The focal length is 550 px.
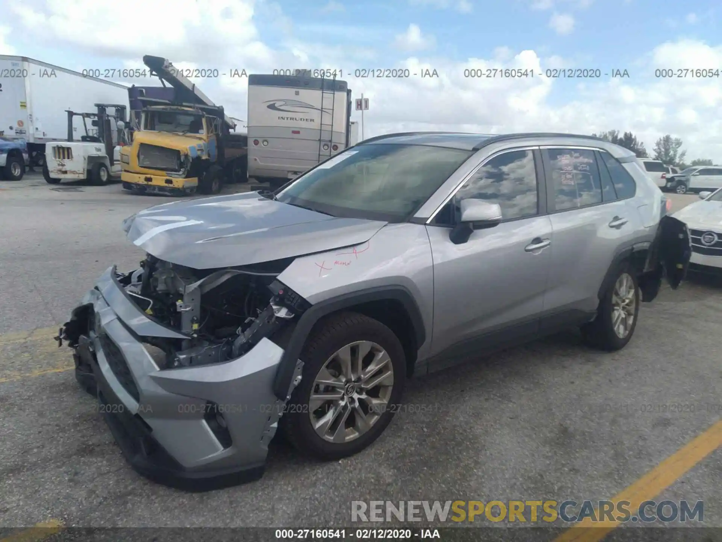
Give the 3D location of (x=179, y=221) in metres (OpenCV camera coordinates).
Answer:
(-1.06, -0.29, 3.23)

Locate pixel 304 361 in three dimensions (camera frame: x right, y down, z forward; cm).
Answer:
(-28, 45, 274)

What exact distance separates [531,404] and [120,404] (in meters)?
2.62

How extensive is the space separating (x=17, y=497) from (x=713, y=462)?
3.73 m

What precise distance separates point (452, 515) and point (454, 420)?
35.4 inches

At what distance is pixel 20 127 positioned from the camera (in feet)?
69.1

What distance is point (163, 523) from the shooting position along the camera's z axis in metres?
2.52

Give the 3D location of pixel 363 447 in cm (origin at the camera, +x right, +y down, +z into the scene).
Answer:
(1, 99, 312)

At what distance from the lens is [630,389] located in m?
4.13

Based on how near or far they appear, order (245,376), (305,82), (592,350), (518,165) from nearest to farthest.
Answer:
1. (245,376)
2. (518,165)
3. (592,350)
4. (305,82)

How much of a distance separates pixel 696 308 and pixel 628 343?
190cm

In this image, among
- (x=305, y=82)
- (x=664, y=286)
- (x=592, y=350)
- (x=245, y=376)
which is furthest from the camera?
(x=305, y=82)

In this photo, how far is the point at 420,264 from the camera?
3164 mm

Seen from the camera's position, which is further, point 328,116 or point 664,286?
point 328,116

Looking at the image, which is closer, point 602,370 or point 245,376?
point 245,376

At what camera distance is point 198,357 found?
271 cm

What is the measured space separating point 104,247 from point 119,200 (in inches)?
303

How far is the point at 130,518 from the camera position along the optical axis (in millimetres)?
2539

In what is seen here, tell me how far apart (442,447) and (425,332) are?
0.68 m

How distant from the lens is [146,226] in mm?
3207

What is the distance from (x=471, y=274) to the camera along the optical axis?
3404mm

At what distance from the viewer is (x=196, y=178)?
54.4ft

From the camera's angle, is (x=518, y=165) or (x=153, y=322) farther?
(x=518, y=165)
